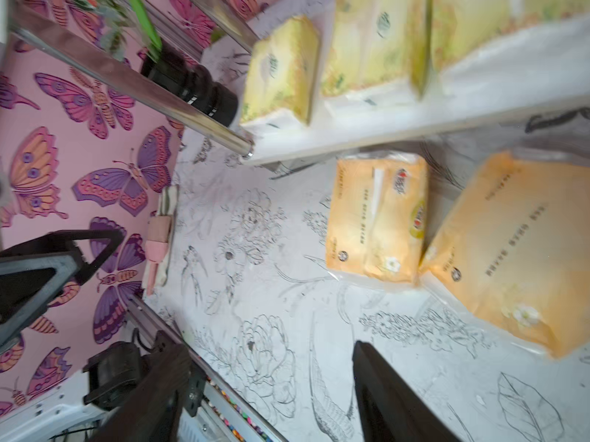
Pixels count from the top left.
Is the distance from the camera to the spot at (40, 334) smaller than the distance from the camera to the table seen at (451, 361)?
No
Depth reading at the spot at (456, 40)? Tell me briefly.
About 203mm from the camera.
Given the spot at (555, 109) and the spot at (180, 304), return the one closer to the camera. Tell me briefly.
Closer: the spot at (555, 109)
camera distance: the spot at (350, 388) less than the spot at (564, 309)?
No
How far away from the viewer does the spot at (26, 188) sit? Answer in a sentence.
That's 503mm.
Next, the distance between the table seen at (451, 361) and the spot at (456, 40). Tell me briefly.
Just about 257mm.
